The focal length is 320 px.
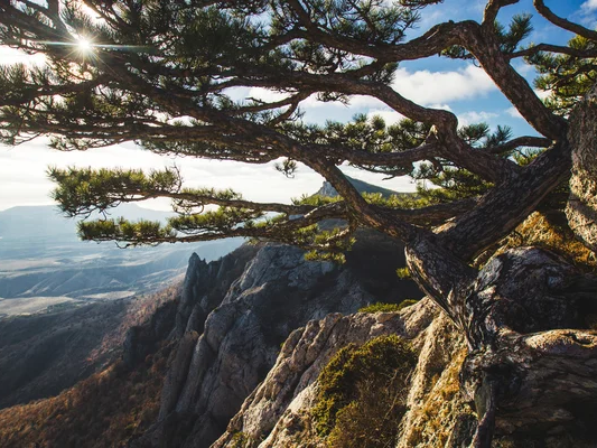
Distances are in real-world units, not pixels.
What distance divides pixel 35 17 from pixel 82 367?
6493cm

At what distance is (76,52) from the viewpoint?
127 inches

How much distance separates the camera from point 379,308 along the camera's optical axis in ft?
35.4

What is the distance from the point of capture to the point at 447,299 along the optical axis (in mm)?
3117

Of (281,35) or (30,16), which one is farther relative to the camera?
(281,35)

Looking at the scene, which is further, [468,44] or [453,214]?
[453,214]

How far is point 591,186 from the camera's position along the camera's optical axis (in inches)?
101

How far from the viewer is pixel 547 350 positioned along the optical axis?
2039 mm

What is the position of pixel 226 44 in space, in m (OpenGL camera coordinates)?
(-0.78, 1.97, -3.47)

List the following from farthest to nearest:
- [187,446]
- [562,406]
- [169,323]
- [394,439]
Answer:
1. [169,323]
2. [187,446]
3. [394,439]
4. [562,406]

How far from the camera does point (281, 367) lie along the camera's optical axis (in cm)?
965

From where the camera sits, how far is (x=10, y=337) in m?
72.1

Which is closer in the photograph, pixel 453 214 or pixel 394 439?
pixel 394 439

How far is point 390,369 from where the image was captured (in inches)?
203

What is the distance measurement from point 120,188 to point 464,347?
16.5ft

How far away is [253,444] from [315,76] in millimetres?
8469

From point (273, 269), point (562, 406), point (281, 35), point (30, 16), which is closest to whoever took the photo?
point (562, 406)

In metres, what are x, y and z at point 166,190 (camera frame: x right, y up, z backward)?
(-2.08, 0.52, -5.00)

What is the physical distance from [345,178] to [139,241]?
3.64 metres

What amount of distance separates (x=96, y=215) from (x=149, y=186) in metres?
1.12

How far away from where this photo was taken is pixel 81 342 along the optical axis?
64827mm

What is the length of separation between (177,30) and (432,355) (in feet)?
16.5

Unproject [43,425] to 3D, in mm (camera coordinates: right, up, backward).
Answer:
(-24423, -19258, -30567)
